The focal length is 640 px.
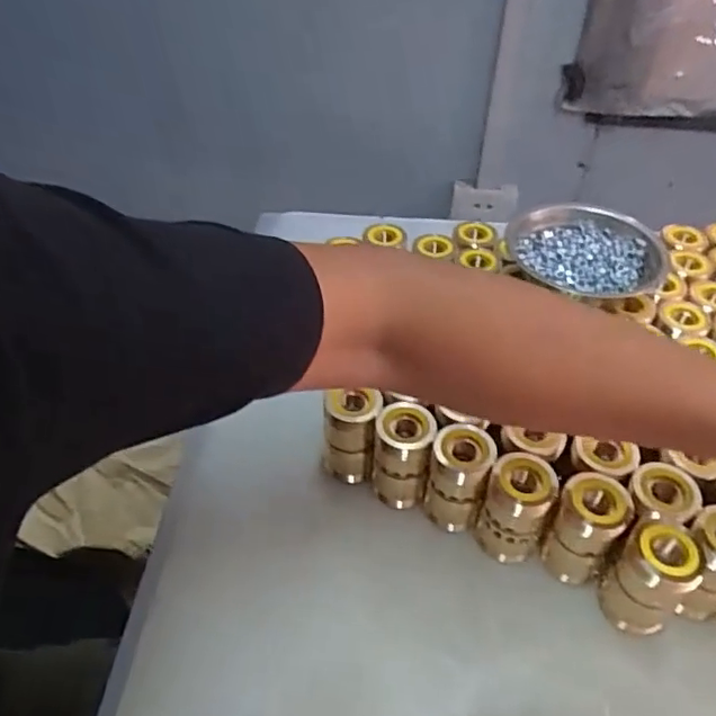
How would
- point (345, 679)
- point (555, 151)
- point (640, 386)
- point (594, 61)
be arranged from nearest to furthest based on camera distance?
point (640, 386)
point (345, 679)
point (594, 61)
point (555, 151)

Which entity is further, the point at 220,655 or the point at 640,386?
the point at 220,655

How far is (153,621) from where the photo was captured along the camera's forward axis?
0.396 meters

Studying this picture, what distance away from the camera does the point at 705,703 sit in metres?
0.374

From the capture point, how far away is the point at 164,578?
0.417 m

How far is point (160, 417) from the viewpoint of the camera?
306 millimetres

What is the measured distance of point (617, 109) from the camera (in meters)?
0.805

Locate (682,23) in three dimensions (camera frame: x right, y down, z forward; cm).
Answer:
(37.9, -39.1, 74.3)

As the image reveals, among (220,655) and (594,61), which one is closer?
(220,655)

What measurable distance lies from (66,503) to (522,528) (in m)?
0.475

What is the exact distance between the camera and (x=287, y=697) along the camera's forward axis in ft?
1.206

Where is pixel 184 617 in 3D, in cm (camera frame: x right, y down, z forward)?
(-10.9, 16.2, 39.8)

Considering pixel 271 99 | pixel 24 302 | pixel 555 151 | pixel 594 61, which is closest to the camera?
pixel 24 302

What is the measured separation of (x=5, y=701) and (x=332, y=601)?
27.4cm

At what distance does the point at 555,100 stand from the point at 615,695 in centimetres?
69.6

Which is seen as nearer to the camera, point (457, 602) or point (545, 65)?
point (457, 602)

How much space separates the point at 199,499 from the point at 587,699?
0.915 feet

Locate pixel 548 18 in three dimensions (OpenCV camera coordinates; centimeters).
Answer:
(23.9, -42.5, 79.8)

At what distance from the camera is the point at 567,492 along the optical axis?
0.393 meters

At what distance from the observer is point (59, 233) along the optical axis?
0.249 m

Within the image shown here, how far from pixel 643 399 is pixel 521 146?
650 millimetres

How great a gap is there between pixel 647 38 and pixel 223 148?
0.515m

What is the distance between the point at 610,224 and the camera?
1.797 feet
